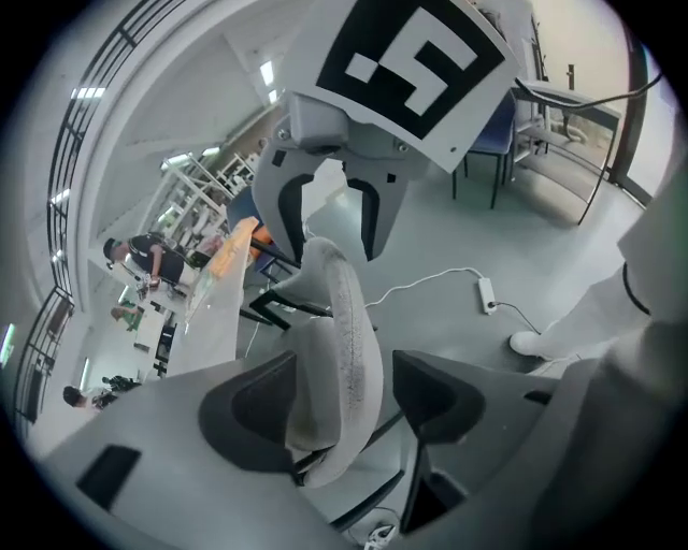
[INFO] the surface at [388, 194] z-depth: 10.6 cm
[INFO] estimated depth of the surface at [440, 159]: 6.5 cm
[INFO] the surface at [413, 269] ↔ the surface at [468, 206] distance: 69.6 cm
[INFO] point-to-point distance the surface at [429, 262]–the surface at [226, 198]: 292.4 cm
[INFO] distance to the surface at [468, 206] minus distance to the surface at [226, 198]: -108.0 cm
